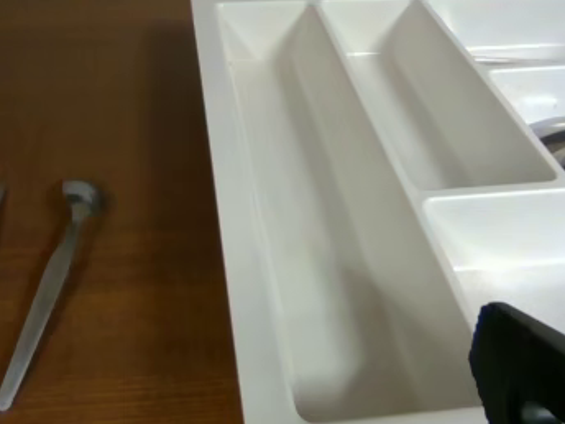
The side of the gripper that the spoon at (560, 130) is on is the right.
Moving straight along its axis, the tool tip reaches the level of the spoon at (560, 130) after 0.248 m.
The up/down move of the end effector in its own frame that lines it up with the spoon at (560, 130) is 0.073 m down.
